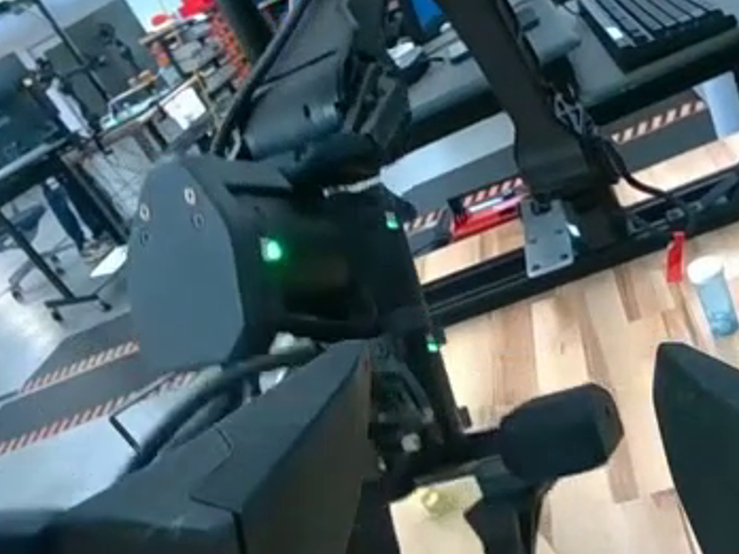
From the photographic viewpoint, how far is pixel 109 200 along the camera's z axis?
4.530 m

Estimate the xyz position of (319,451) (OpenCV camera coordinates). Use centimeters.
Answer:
(-0.5, 2.0, 8.1)

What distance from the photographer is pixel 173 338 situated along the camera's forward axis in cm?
25.3

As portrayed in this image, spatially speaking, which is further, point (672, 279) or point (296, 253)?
point (672, 279)

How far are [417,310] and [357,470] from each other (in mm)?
209

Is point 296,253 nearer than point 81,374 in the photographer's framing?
Yes

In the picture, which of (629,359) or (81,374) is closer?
(629,359)

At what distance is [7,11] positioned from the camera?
4.786 meters

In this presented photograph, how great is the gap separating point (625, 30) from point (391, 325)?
0.818m

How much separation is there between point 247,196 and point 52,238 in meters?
4.974

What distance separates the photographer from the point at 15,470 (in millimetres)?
3090

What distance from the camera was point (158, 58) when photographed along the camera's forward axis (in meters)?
4.873

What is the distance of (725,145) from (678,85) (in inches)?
6.82

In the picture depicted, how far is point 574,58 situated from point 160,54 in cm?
440.9

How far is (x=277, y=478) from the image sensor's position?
0.224 ft

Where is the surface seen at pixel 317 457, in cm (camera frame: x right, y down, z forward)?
(-0.6, 2.0, 8.0)

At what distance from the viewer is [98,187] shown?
449.6cm

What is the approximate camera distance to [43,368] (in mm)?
3939

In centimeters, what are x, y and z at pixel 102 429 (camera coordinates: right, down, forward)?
(-107.7, 62.3, 298.0)

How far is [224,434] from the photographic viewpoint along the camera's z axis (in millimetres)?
77

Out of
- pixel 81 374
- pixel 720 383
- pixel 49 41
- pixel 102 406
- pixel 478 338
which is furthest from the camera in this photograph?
pixel 49 41

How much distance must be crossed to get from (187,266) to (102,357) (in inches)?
144.31

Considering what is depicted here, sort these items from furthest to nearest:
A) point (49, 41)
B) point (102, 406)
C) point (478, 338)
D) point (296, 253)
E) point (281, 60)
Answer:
point (49, 41) → point (102, 406) → point (478, 338) → point (281, 60) → point (296, 253)
